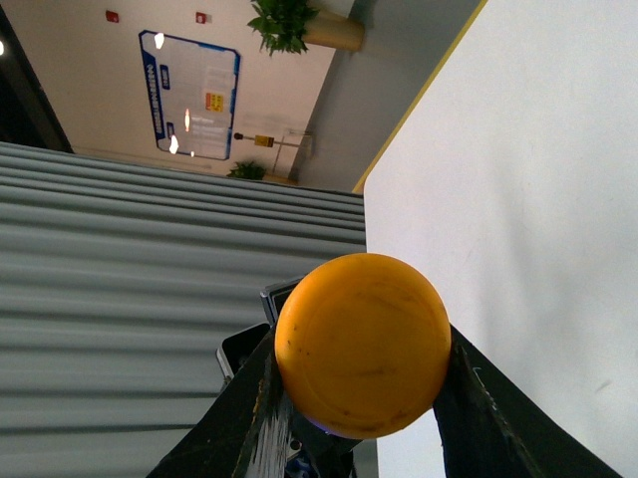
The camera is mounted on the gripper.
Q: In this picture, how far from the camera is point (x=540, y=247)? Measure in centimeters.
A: Maybe 36.7 cm.
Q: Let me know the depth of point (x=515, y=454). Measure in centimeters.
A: 6.1 cm from the camera.
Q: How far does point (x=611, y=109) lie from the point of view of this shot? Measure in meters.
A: 0.309 m or so.
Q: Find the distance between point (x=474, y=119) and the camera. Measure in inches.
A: 19.3 in or so.
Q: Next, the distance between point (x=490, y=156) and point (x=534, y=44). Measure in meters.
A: Around 0.118 m.
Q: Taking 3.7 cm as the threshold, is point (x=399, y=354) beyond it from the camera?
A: yes
